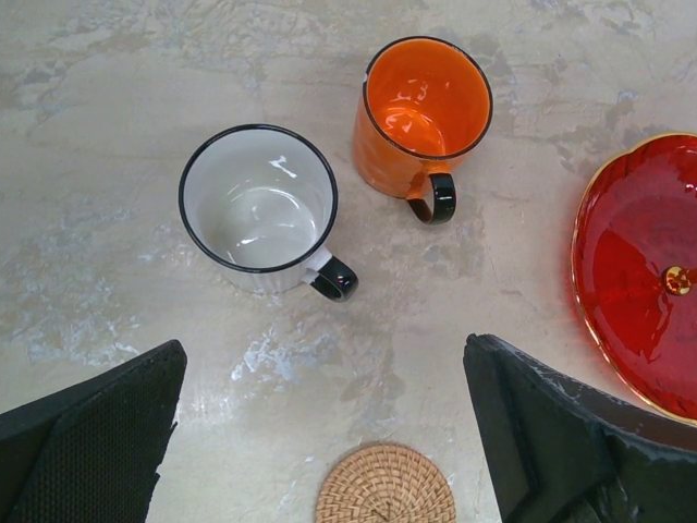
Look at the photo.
### Quick one: depth of the white mug at <258, 208>?
35.9 centimetres

### What depth does the camera see the orange mug at <422, 104> at?
37.3 centimetres

### Quick one: depth of the point at <451, 131>?
36.3 centimetres

### Find the distance between the point at <185, 409> and the camera.
32.5 centimetres

### Would you say the point at <562, 242> is behind the point at <304, 179>, depth-wise, from the camera's view? Reply YES or NO.
YES

